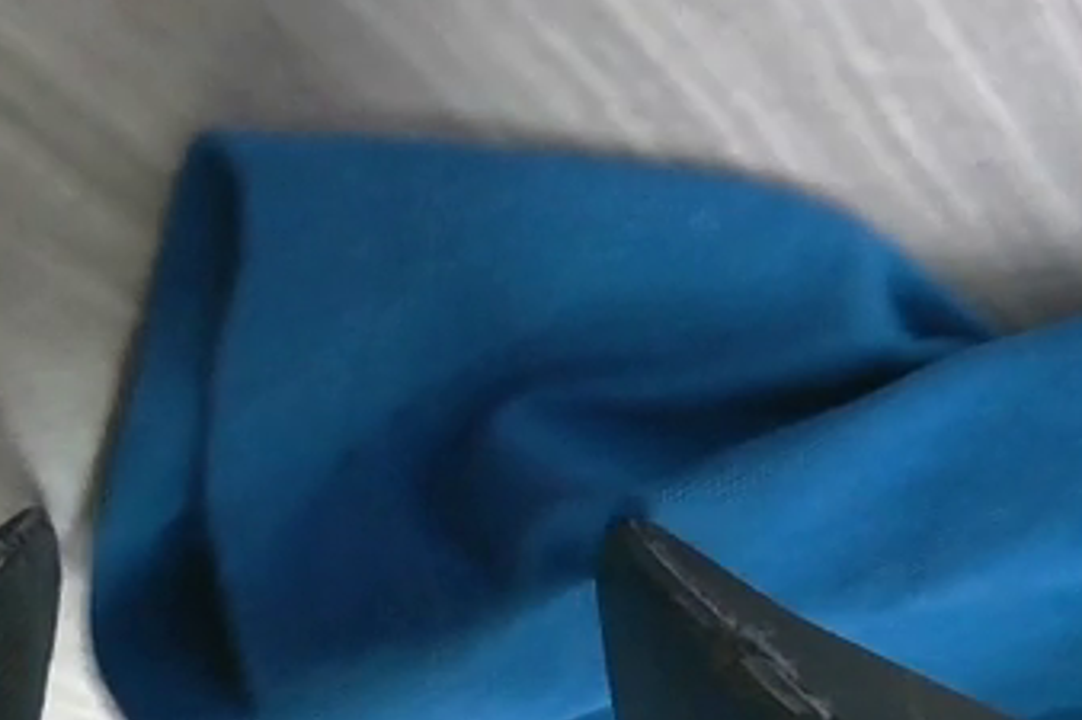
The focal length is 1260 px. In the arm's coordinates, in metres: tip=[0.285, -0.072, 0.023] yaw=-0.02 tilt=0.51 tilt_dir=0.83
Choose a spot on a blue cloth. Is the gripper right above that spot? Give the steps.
Blue cloth: pixel (420, 363)
Where the gripper would land: (329, 536)
Offset right in the image ≈ 0.013 m
Offset up in the image ≈ 0.020 m
Image right, in the arm's axes = (cos(yaw), sin(yaw)) = (cos(-0.02), sin(-0.02)) = (1.000, -0.020)
Image up, in the arm's axes = (-sin(yaw), cos(yaw)) = (0.020, 1.000)
Move = offset right × image right + offset up × image up = 0.013 × (1.000, -0.020) + 0.020 × (0.020, 1.000) = (0.013, 0.020) m
Goal = tip + move = (0.285, -0.072) + (0.013, 0.020) = (0.298, -0.052) m
Length of the move = √(0.013² + 0.020²) = 0.024 m
Lined up (within 0.02 m)? 0.024 ≥ 0.02, so no
